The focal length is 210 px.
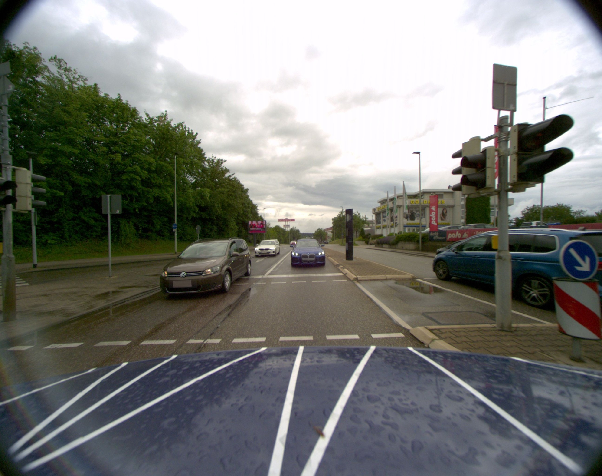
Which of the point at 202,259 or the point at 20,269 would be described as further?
the point at 20,269

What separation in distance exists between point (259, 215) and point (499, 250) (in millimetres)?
60437

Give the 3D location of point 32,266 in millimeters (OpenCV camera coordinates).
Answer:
(-16448, 1554, 12894)

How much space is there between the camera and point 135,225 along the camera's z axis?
23603 mm

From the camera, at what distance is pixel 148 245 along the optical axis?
24.3 meters

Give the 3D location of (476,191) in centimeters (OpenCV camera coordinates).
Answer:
(236, -66, 286)

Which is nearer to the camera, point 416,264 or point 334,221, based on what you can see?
point 416,264

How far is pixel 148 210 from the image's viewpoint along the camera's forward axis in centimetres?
2350

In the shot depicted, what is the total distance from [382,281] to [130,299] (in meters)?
7.79

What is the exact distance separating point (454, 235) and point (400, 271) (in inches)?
454

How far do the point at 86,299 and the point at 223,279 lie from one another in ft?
12.9

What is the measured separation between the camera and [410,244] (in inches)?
958

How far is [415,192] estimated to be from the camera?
5268 centimetres

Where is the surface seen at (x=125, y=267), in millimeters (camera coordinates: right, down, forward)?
(-11182, 1710, 13370)

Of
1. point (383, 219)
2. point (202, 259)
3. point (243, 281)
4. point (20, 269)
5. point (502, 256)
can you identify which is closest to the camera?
point (502, 256)

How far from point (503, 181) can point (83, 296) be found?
1019 centimetres

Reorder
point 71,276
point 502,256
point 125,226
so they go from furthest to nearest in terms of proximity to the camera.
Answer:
point 125,226
point 71,276
point 502,256

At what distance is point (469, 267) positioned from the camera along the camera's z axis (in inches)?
232

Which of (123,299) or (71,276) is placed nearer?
(123,299)

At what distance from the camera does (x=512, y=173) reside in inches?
108

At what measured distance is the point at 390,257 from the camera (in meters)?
17.4

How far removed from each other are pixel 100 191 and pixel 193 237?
46.5ft

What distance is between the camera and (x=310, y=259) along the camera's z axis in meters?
11.5
